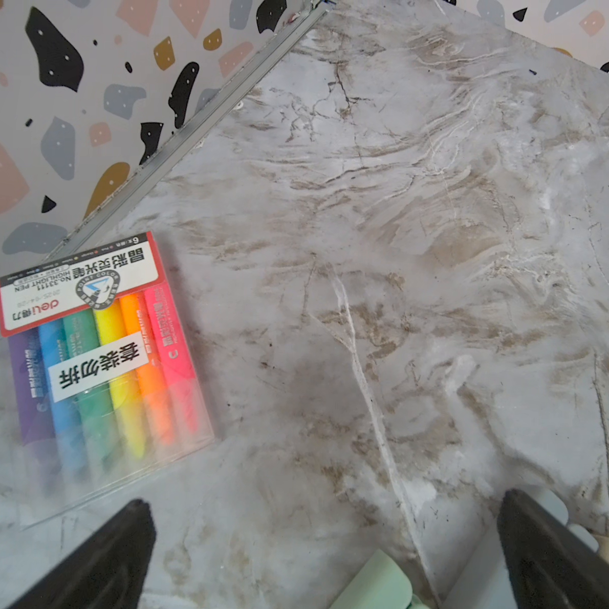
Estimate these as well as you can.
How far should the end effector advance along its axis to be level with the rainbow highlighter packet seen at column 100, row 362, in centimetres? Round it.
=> Something like 10 centimetres.
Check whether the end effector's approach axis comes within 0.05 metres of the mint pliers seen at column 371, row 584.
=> nope
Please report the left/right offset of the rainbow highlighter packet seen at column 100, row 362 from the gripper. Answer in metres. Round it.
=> It comes to 0.12 metres left.
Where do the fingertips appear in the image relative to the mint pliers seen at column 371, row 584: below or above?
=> The fingertips appear above the mint pliers seen at column 371, row 584 in the image.
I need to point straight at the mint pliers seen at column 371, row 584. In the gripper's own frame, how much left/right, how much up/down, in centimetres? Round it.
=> Move 2 centimetres right and 8 centimetres down.
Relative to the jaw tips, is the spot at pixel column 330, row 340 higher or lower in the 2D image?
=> In the 2D image, the spot at pixel column 330, row 340 appears higher than the jaw tips.
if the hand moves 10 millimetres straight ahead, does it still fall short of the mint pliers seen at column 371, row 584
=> yep
